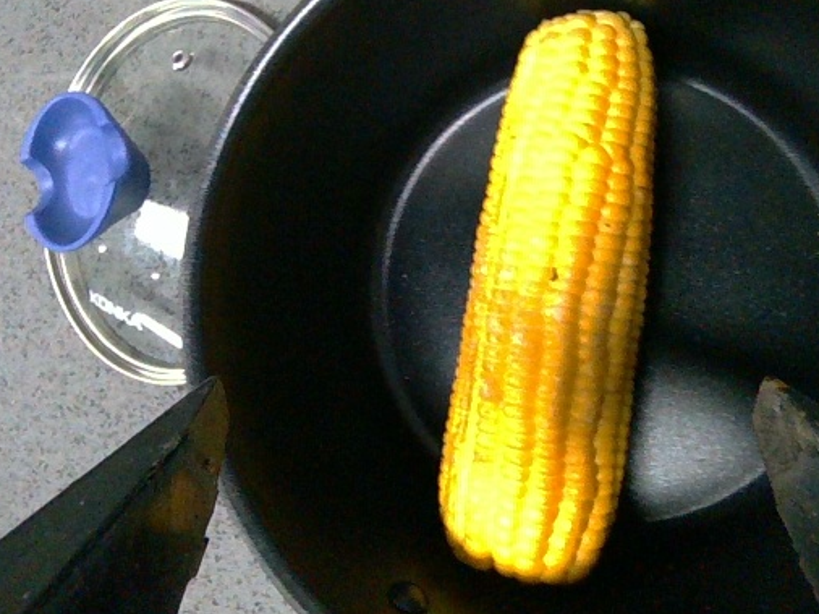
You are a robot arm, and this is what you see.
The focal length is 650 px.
the cob distance (gripper tips):
7.2 cm
